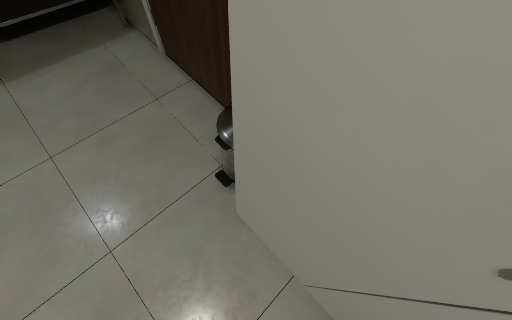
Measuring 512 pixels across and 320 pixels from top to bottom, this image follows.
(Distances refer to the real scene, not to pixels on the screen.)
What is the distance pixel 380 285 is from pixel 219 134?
2.209ft

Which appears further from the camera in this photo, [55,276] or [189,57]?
[189,57]

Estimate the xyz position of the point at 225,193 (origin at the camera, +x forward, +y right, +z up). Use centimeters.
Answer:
(111.7, -15.5, -17.0)

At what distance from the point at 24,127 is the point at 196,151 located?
95.9 centimetres

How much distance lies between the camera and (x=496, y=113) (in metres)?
0.127

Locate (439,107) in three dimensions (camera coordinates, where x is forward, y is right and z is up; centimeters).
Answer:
(14.6, 12.2, 3.5)

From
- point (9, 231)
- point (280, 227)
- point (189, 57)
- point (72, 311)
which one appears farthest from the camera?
point (189, 57)

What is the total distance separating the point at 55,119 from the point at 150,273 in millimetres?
1047

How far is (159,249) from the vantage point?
975 mm

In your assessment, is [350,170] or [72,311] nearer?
[350,170]

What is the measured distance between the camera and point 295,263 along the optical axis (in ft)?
2.410

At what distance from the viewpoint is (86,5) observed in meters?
1.776

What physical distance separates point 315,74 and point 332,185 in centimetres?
15.3

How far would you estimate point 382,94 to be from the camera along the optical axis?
16.9 cm

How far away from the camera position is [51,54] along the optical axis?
58.71 inches

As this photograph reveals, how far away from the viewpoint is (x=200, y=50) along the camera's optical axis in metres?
1.171

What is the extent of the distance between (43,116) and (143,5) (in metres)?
0.869

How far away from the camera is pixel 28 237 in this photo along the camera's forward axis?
3.152 ft

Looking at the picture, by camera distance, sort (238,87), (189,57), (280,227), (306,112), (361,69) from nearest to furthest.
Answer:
(361,69) < (306,112) < (238,87) < (280,227) < (189,57)

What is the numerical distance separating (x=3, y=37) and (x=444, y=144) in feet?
8.193

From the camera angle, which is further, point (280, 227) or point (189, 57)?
point (189, 57)

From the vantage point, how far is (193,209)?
106.8 cm

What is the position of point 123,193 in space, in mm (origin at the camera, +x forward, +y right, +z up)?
(1081, -652, -165)
